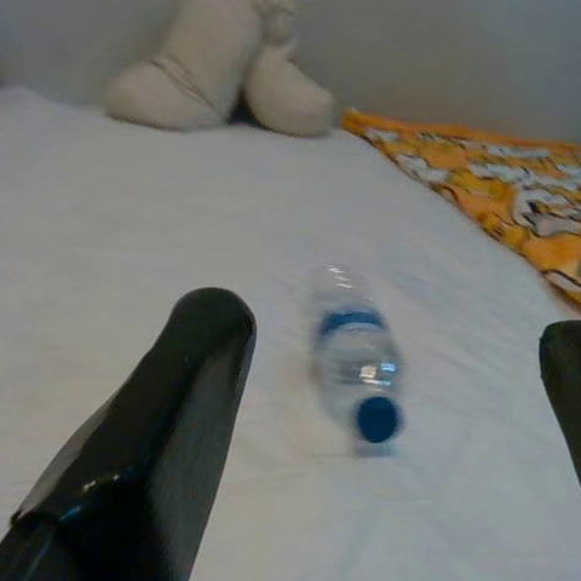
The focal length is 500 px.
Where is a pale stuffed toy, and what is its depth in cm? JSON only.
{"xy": [226, 49], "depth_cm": 102.1}
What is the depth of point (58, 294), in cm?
43.8
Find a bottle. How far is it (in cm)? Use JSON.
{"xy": [356, 354], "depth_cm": 35.9}
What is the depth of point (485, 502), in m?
0.317
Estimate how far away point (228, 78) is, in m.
1.050
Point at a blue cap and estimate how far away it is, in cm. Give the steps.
Pixel: (378, 416)
Opposite edges: (378, 396), (378, 442)
Span in the image = 442 − 396 = 46 px
Real span ≈ 3.0 cm
Distance from the camera = focal length × real span / span in the image = 500 × 3.0 / 46 = 32.6 cm
